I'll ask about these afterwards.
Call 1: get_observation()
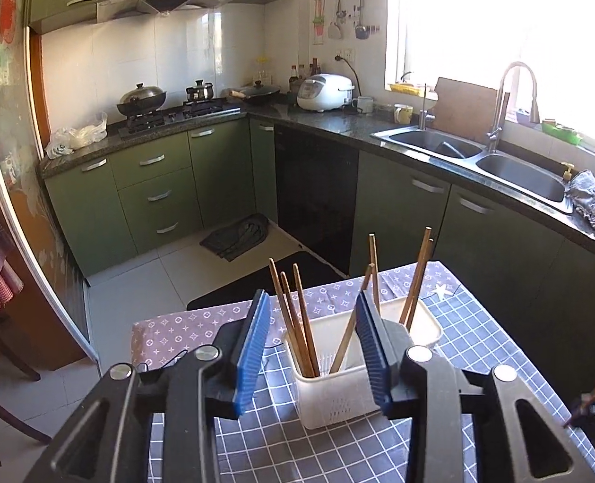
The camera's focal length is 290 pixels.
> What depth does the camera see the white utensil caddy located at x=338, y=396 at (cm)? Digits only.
25
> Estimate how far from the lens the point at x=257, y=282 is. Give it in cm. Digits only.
157
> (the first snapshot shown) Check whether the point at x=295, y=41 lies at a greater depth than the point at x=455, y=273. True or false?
True
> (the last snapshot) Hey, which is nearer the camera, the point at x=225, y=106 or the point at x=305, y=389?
point at x=305, y=389
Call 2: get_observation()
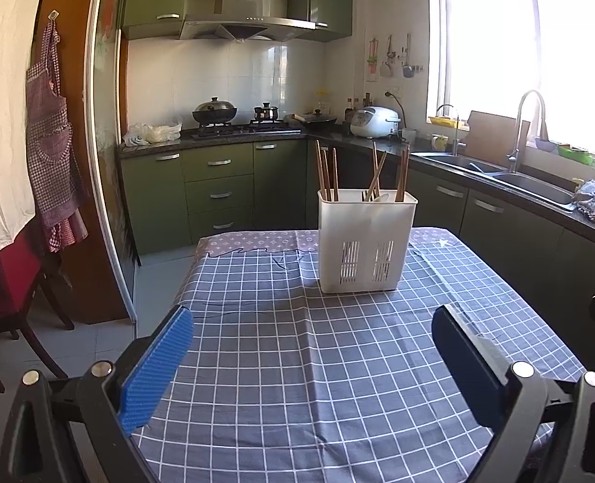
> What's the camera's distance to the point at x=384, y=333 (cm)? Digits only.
38
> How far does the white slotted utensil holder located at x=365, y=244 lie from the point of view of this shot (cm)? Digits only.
42
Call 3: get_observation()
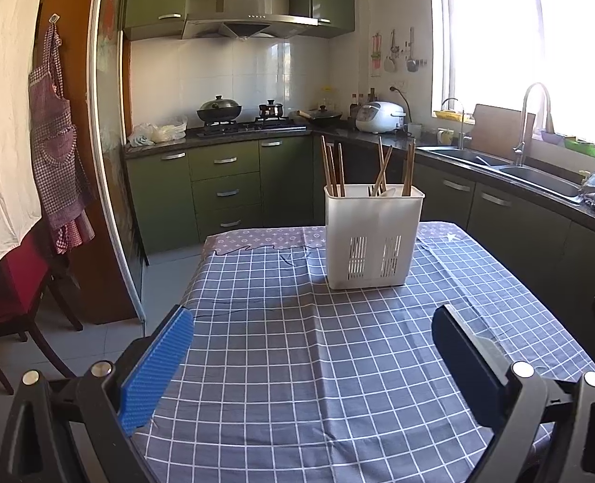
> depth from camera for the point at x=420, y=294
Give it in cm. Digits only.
44
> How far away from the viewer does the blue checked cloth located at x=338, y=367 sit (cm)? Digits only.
32
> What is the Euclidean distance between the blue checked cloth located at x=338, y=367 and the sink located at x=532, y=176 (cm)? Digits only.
127
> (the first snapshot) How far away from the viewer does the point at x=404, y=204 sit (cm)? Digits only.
100
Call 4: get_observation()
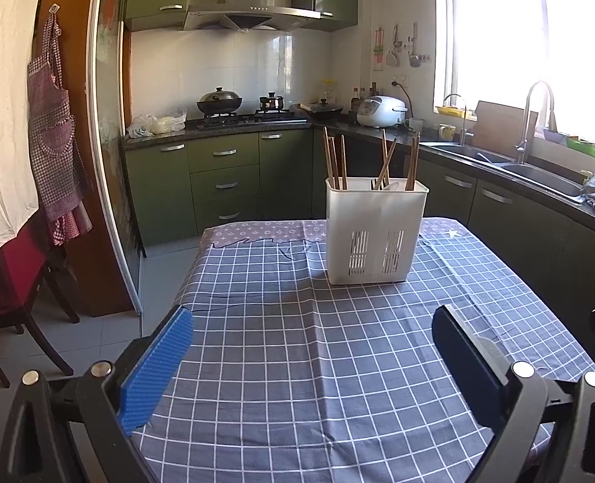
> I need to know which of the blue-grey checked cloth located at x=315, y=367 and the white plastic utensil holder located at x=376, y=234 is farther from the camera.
white plastic utensil holder
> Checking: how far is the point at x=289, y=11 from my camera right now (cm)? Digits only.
152
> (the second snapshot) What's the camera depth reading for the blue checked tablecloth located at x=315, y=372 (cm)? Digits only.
32
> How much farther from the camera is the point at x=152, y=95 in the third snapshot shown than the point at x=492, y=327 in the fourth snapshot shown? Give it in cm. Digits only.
147
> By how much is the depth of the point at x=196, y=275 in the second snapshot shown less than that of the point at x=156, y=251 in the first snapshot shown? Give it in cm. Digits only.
122
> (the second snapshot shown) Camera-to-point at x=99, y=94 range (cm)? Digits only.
105
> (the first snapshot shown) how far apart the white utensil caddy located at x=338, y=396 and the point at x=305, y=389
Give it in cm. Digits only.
5
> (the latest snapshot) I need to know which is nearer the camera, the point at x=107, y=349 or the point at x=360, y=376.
point at x=360, y=376
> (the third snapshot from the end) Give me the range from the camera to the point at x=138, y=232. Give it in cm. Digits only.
173
